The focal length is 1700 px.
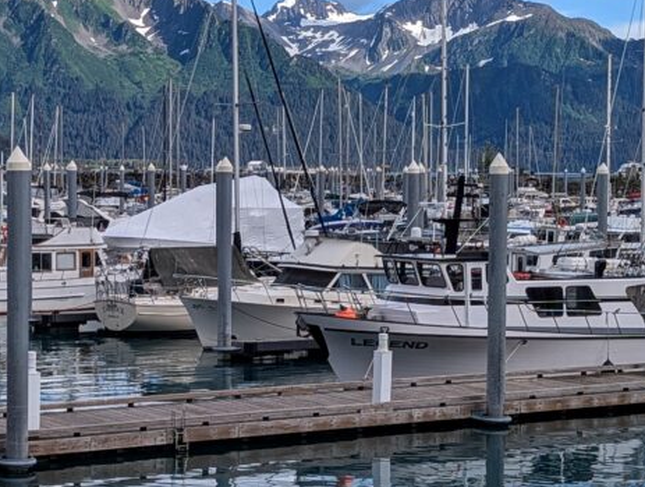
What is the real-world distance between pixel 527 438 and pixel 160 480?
7991 mm

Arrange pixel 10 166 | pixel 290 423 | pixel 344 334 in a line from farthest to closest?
pixel 344 334
pixel 290 423
pixel 10 166

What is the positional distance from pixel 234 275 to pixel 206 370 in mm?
6030

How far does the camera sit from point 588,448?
3153cm

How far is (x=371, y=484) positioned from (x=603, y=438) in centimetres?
657

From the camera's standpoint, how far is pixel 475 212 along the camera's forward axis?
48.2 metres

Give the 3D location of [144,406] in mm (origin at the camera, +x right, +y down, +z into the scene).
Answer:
(-3285, 3006, 31155)

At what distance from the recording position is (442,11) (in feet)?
205

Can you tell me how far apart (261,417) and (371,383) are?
4.20 m

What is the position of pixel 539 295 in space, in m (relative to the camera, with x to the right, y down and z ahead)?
(4.91, 1.17, 38.89)

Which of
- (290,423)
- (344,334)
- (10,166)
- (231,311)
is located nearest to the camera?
(10,166)

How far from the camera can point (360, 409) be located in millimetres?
31196

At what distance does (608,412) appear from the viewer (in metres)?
34.6

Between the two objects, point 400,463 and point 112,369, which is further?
point 112,369

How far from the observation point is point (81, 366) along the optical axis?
4427 centimetres

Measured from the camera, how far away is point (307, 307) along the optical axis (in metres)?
46.2

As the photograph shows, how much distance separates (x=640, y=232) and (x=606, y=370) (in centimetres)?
2409

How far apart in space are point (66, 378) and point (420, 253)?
9.20 meters

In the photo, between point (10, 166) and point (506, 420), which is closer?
point (10, 166)

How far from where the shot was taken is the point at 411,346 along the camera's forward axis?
37.7 metres

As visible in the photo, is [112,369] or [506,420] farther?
[112,369]

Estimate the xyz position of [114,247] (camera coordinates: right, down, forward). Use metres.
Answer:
(-6.78, 0.13, 55.33)

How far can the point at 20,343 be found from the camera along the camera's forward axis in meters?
25.2
